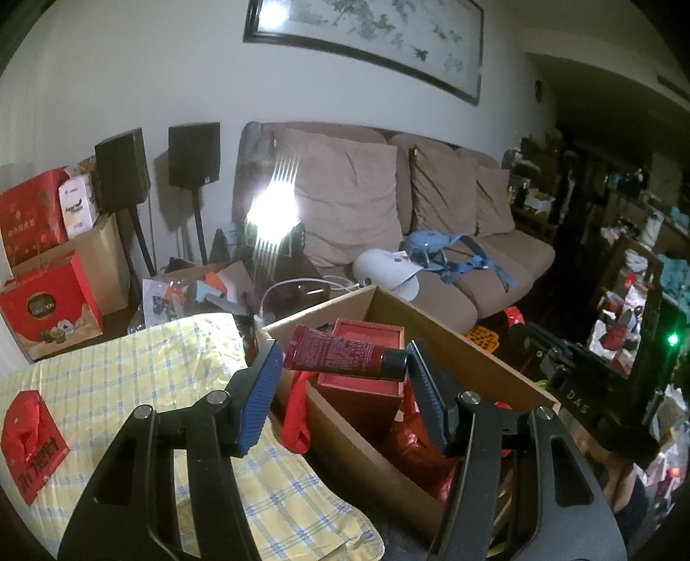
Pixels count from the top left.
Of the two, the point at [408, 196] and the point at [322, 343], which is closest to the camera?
The point at [322, 343].
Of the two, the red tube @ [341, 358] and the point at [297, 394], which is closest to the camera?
The red tube @ [341, 358].
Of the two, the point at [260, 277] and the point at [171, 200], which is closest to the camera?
The point at [260, 277].
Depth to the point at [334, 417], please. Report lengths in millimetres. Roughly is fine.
The camera is 247 mm from the point at [334, 417].
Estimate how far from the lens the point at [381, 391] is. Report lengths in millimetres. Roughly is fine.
270 mm.
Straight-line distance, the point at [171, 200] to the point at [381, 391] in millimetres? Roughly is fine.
I get 1059 mm.
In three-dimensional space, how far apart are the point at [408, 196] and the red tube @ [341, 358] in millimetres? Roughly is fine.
It comes to 1214 mm.
